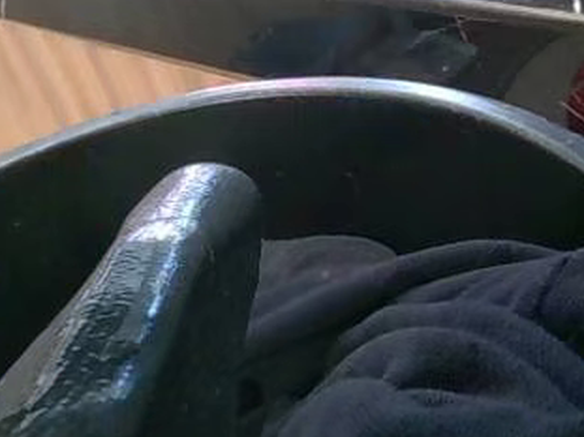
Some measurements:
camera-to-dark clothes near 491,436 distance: 10.6 centimeters
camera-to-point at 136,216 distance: 8.9 centimeters
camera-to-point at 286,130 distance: 25.2 centimeters
